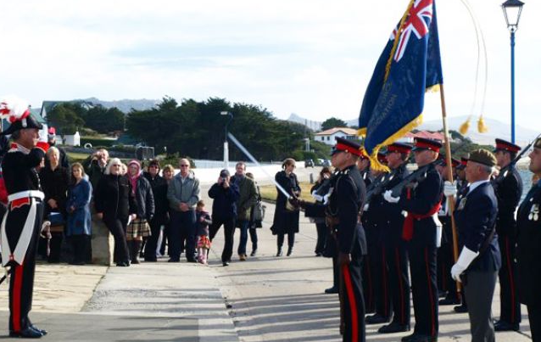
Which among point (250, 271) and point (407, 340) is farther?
point (250, 271)

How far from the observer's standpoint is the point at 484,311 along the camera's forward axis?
7.46 m

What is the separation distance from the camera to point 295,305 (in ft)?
39.6

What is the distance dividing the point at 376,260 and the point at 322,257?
7.46 m

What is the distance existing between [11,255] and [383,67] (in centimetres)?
501

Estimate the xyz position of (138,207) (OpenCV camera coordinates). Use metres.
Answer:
(-2.27, 0.63, 16.15)

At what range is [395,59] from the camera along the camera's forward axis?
34.6 ft

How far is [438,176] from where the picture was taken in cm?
970

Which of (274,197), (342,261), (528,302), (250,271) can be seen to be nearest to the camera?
(528,302)

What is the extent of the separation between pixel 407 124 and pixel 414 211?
3.45 ft

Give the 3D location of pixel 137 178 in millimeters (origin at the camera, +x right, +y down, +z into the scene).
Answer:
(-2304, 133, 16256)

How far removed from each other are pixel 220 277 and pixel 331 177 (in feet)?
21.6

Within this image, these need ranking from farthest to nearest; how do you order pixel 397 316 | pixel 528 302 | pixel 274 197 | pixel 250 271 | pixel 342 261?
1. pixel 274 197
2. pixel 250 271
3. pixel 397 316
4. pixel 342 261
5. pixel 528 302

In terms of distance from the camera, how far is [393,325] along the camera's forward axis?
10103mm

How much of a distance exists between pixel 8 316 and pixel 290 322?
313 centimetres

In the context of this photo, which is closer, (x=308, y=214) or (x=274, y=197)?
(x=308, y=214)

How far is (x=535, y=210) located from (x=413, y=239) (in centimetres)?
298

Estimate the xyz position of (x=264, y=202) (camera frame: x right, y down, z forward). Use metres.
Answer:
(-0.26, 1.50, 44.91)

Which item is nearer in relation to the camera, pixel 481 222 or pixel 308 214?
pixel 481 222

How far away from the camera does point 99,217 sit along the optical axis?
1533 cm

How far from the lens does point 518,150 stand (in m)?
10.5

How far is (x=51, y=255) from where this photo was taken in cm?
1529

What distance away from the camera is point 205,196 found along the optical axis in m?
44.8
